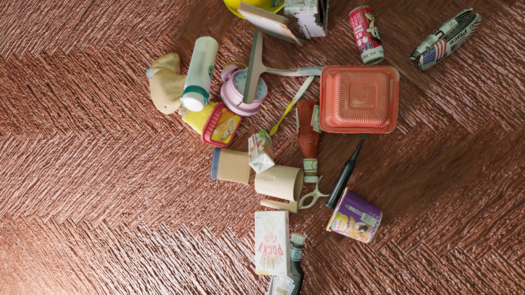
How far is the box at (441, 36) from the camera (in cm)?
83.9
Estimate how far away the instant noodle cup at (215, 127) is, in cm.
101.1
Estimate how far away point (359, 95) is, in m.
0.840
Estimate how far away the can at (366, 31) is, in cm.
90.3
